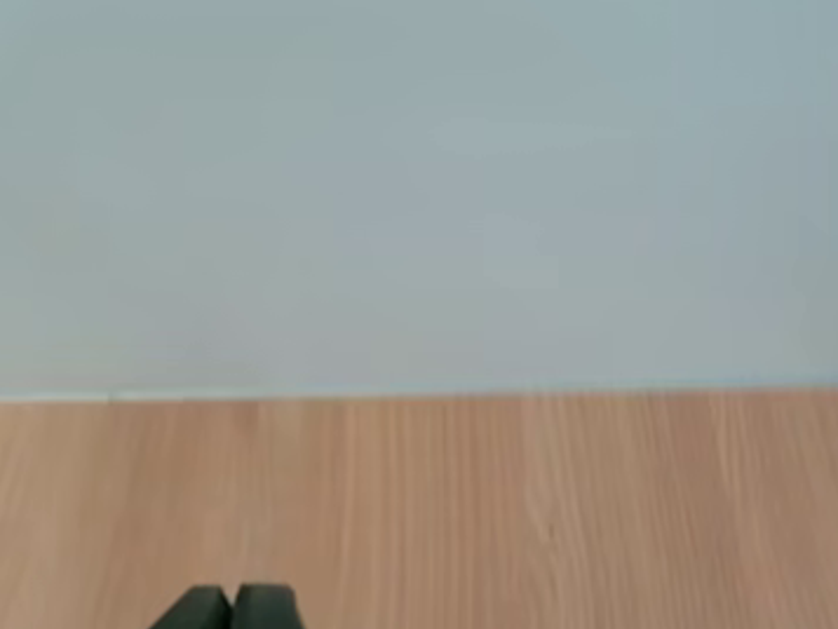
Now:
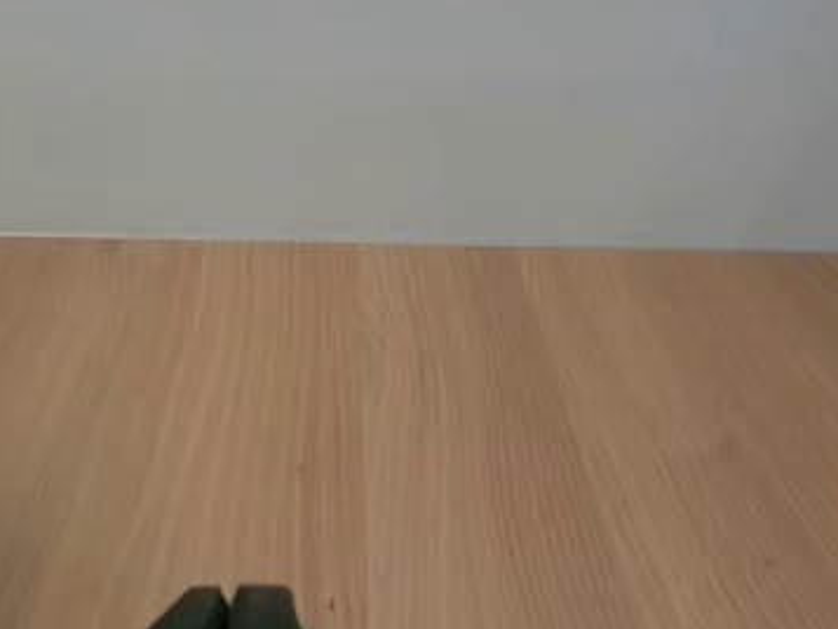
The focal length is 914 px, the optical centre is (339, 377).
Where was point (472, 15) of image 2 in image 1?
[658, 175]
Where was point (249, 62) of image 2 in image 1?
[380, 241]
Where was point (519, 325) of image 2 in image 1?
[714, 539]
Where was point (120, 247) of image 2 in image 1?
[257, 411]
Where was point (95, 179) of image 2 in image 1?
[220, 349]
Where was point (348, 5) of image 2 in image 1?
[497, 179]
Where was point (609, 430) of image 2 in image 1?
out of view
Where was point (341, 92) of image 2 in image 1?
[493, 260]
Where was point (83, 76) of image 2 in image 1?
[192, 267]
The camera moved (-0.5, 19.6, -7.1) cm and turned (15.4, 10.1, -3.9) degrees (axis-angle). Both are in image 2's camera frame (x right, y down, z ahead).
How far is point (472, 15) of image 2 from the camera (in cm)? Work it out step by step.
Match in image 1: (658, 175)
Lens distortion: small
With the camera's turn undone = (658, 175) rotated by (-15.4, -10.1, 3.9) degrees = (485, 443)
Parallax in y = 443 - 15 = 428 px
Pixels from centre = 443 - 377 = 66 px
Depth = (focal length × move down - pixels from centre × move ahead) / parallax = (914 × 19.6 - 66 × (-7.1)) / 428 = (17914.4 - (-468.6)) / 428 = 18383 / 428 = 43.0 cm
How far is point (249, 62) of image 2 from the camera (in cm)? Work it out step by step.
Match in image 1: (380, 241)
Lens distortion: small
With the camera's turn undone = (380, 241) rotated by (-15.4, -10.1, 3.9) degrees = (218, 486)
Parallax in y = 486 - 62 = 424 px
Pixels from centre = 486 - 377 = 109 px
Depth = (focal length × move down - pixels from centre × move ahead) / parallax = (914 × 19.6 - 109 × (-7.1)) / 424 = (17914.4 - (-773.9)) / 424 = 18688.3 / 424 = 44.1 cm
